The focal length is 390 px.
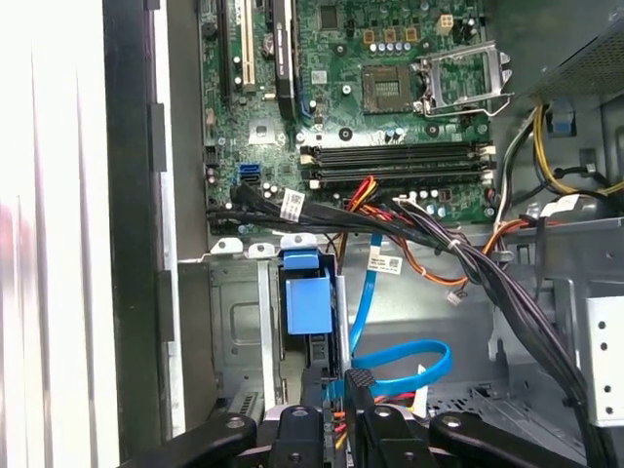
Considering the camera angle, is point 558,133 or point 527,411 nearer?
point 527,411

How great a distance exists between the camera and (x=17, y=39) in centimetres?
34.6

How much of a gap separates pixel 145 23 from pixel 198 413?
23.3cm

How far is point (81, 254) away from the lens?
1.116ft

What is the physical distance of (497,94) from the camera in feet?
1.01

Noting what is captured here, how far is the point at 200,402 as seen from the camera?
27.1 centimetres

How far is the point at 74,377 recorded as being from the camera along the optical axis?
337mm

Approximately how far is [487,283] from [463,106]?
0.519ft

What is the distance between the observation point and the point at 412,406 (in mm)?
195

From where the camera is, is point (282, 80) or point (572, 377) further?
point (282, 80)

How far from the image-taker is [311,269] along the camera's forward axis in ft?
0.61

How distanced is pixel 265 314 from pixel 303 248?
37 mm

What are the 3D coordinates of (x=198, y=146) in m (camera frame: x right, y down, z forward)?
(-0.088, -0.072, 0.305)

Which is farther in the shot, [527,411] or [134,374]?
[527,411]

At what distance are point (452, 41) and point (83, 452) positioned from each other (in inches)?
19.02

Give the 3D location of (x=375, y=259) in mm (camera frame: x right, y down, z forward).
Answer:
(49, 16, 286)

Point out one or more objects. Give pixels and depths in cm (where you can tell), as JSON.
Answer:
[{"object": "disk", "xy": [308, 303], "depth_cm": 18.5}, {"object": "wire plug", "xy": [335, 388]}, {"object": "blue ribbon cable", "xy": [429, 347]}]

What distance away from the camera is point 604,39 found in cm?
22.2
